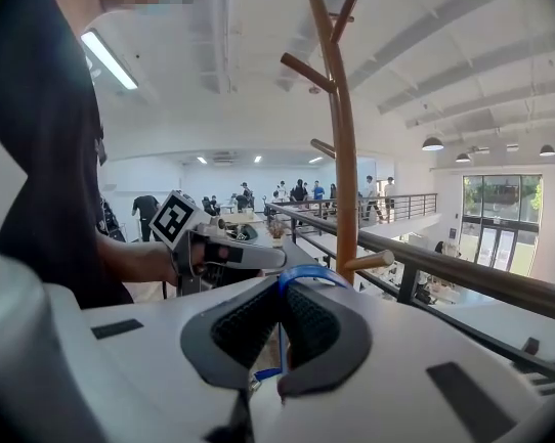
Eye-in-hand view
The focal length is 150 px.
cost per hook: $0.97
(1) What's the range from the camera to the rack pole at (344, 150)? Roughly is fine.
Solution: approx. 0.2 m
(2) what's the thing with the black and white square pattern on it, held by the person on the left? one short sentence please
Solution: it's a hand-held gripper device with a square marker on it.
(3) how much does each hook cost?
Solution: $0.97 per hook
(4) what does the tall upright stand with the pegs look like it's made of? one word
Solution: wood
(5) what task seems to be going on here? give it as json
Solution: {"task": "using hand-held grippers to handle a blue item at a wooden peg stand"}
